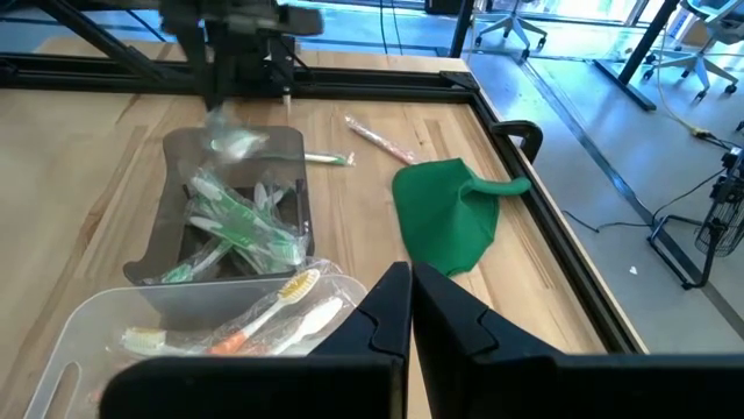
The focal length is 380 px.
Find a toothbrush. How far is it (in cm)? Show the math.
Pixel: (319, 318)
Opposite edges: (284, 351), (338, 298)
Apparent span = sqrt((338 - 284)^2 + (351 - 298)^2) = 76 px
Real span ≈ 4.8 cm
Depth = focal length * real span / apparent span = 380 * 4.8 / 76 = 24.0 cm
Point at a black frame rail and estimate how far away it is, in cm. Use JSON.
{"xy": [40, 71], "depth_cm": 54.9}
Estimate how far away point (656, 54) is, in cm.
334.6
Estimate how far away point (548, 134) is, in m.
2.37
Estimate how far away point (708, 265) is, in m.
1.51
